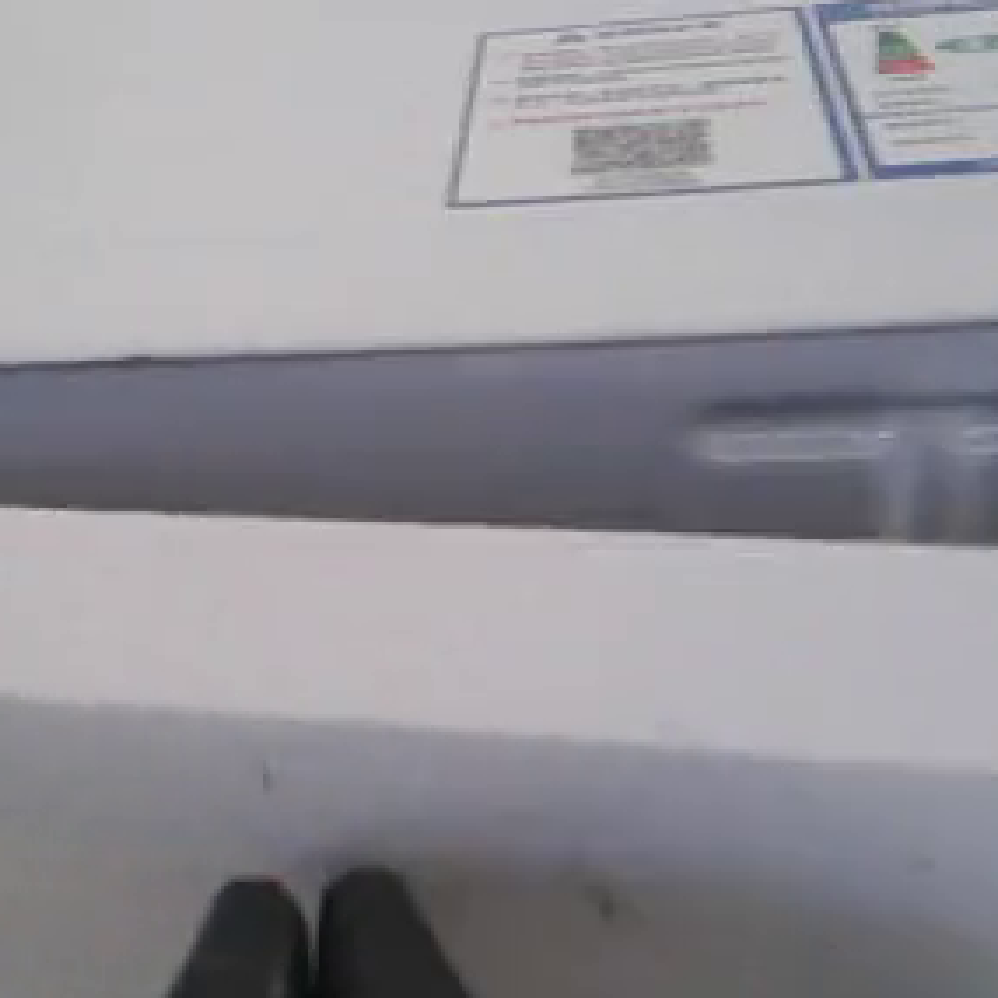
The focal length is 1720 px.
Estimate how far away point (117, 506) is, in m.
0.190
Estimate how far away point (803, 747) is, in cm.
10.9
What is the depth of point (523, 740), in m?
0.113
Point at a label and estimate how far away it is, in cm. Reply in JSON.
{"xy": [712, 103], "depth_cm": 22.0}
